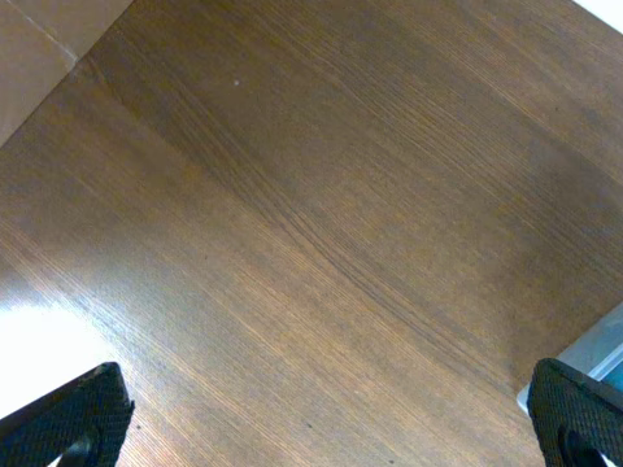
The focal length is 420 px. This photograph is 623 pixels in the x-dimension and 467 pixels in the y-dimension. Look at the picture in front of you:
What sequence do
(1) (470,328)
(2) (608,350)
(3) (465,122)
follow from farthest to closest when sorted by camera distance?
(3) (465,122), (1) (470,328), (2) (608,350)

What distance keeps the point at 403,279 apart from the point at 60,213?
0.387 meters

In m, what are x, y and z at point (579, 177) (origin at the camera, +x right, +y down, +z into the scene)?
(0.294, -0.062, 0.444)

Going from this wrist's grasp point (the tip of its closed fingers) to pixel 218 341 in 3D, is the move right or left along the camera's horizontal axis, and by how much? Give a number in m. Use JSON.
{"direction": "left", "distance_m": 0.102}

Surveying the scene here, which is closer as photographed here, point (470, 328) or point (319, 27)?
point (470, 328)

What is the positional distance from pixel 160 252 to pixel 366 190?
9.29 inches

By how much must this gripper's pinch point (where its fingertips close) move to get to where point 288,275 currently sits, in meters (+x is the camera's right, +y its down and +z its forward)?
(-0.028, 0.011, 0.361)

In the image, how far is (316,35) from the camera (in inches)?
19.25

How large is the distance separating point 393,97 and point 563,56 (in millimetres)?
201

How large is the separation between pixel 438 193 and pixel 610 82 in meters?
0.238

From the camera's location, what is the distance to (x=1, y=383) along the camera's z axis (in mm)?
466

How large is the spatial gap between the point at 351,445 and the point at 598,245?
0.337m

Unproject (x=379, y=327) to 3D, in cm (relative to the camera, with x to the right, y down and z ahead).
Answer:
(7.2, 9.9, 44.1)

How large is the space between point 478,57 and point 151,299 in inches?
17.89

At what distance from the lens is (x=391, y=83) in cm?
47.4

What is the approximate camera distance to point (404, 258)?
44.8cm

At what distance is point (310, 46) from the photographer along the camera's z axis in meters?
0.488

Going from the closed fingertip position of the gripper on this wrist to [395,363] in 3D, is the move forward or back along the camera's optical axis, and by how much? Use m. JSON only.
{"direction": "forward", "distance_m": 0.340}

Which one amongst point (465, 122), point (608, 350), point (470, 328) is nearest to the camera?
point (608, 350)

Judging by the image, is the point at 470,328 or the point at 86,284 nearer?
the point at 470,328

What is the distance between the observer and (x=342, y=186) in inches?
18.24

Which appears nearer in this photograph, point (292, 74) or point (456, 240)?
point (456, 240)

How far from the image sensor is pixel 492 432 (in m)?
0.419

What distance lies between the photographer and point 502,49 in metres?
0.470

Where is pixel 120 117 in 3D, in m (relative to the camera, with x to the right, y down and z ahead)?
(-0.219, -0.133, 0.493)

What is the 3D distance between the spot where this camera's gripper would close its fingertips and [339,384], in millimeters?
365

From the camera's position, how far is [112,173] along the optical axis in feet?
1.593
